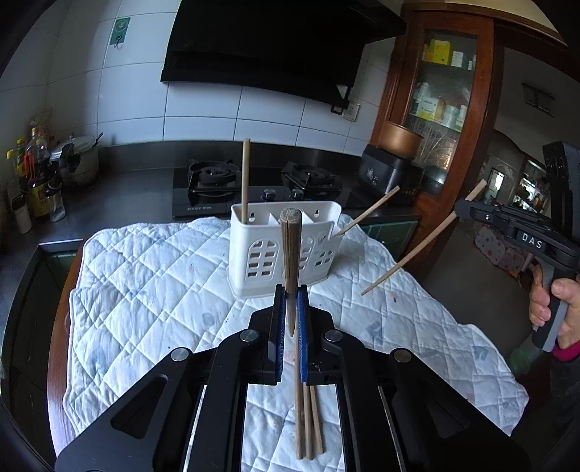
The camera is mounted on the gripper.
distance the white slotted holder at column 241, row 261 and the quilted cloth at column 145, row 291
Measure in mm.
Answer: The distance is about 183 mm.
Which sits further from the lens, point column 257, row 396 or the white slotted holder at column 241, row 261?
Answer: The white slotted holder at column 241, row 261, it's more distant.
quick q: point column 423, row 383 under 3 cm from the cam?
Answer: no
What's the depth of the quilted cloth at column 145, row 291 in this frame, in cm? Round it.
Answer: 31 cm or so.
